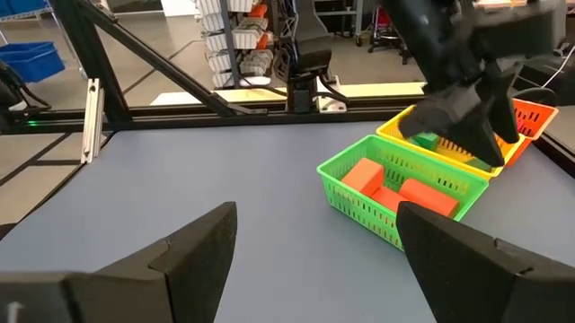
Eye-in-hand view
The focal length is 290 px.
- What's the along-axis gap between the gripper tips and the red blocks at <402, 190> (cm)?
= 20.6
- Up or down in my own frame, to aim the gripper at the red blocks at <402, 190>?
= down
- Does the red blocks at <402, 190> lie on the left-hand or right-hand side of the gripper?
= right
